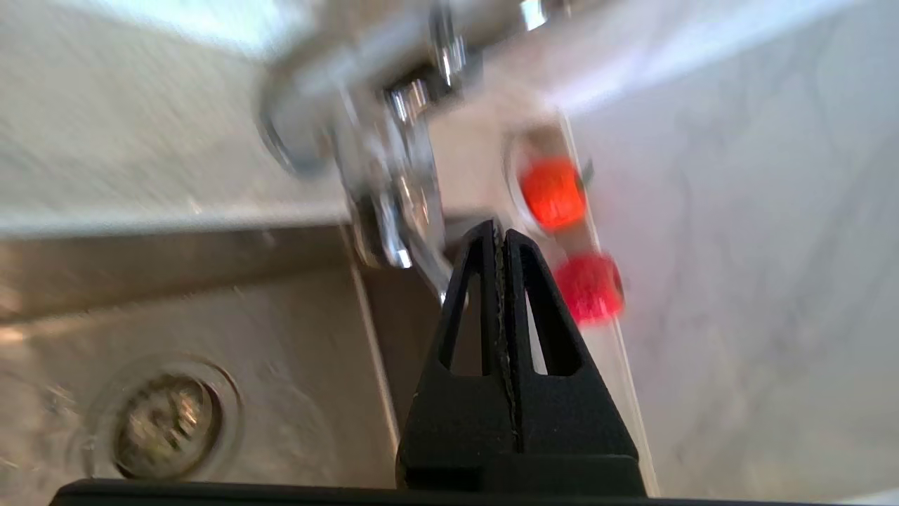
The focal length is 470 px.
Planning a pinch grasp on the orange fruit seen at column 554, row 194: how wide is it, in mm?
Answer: Roughly 60mm.
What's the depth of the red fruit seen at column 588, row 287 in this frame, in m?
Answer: Roughly 0.47m.
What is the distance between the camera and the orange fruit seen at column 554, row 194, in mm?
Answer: Roughly 478mm.
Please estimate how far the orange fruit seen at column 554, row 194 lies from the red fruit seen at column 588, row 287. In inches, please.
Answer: Roughly 4in.
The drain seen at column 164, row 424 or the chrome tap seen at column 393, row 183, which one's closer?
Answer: The chrome tap.
